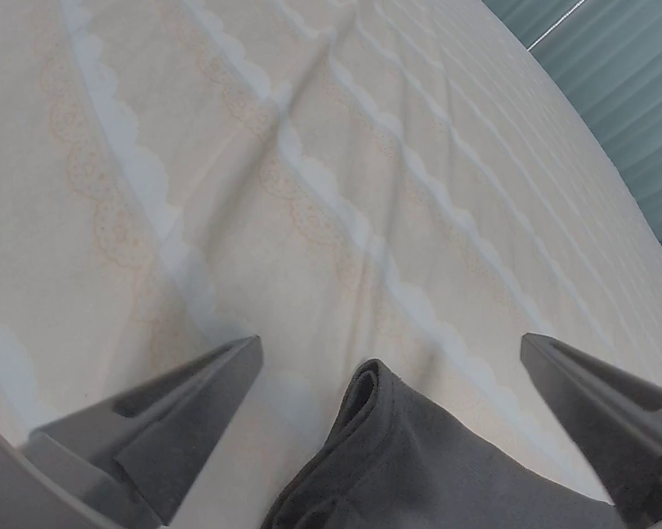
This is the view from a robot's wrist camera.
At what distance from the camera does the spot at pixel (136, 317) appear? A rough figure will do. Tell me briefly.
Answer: The estimated depth of the spot at pixel (136, 317) from the camera is 0.09 metres.
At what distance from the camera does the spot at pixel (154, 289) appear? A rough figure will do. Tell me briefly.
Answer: The estimated depth of the spot at pixel (154, 289) from the camera is 0.10 metres.
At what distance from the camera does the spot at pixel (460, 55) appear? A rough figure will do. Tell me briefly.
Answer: The estimated depth of the spot at pixel (460, 55) from the camera is 0.31 metres.
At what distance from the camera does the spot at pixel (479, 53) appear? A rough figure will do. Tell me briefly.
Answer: The estimated depth of the spot at pixel (479, 53) from the camera is 0.36 metres.
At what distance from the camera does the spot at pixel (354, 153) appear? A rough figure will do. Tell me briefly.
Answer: The estimated depth of the spot at pixel (354, 153) from the camera is 0.16 metres.
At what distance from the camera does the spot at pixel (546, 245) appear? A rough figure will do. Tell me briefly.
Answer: The estimated depth of the spot at pixel (546, 245) from the camera is 0.23 metres.
